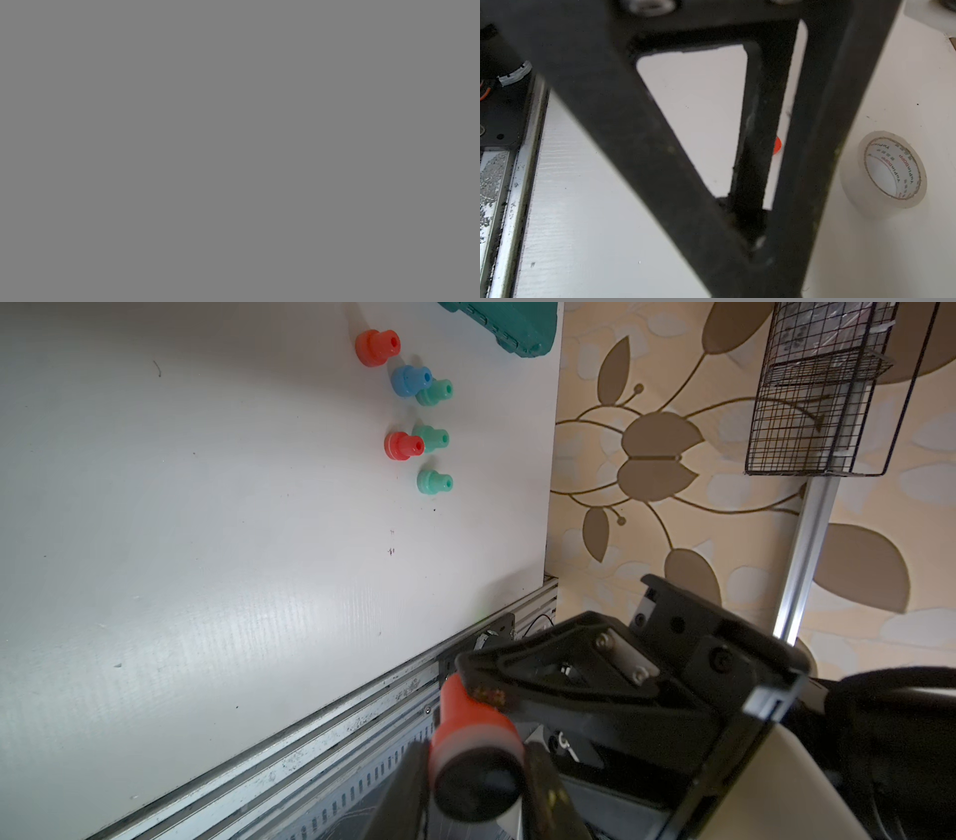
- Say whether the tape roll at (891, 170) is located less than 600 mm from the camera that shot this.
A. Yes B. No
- A.
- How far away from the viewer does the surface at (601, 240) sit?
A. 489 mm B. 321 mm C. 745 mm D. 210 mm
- B.
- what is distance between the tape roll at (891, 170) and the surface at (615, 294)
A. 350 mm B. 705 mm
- A.
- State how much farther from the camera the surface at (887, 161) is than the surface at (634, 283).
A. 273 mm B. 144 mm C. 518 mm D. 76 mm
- D.
